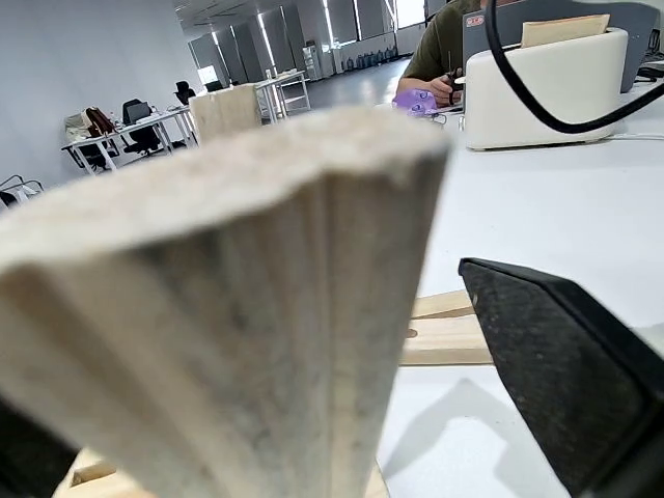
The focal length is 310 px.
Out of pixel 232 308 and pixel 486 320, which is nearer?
pixel 232 308

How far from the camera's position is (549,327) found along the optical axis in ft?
0.20

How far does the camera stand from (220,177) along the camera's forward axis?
0.190 ft

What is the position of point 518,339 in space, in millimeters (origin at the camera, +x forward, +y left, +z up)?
(71, -42, -17)

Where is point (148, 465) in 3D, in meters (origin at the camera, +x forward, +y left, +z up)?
(0.060, 0.034, -0.038)

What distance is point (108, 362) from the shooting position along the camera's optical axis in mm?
44

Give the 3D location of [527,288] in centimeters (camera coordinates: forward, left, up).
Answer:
(6.7, -4.2, -0.5)

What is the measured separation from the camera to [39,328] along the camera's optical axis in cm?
4.8

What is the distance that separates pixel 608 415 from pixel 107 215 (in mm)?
87

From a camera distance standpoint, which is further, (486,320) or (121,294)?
(486,320)

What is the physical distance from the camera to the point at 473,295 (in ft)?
0.29

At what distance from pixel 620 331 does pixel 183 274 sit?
7.0 centimetres

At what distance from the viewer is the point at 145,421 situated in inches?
2.01

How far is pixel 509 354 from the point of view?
74 millimetres

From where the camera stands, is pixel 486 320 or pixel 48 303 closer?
pixel 48 303

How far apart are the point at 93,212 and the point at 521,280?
3.37 inches

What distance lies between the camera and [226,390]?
6.1cm

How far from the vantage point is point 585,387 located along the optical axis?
0.05 meters

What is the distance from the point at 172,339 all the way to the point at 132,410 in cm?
1.1

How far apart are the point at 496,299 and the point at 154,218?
0.252 feet

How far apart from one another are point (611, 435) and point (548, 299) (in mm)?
24
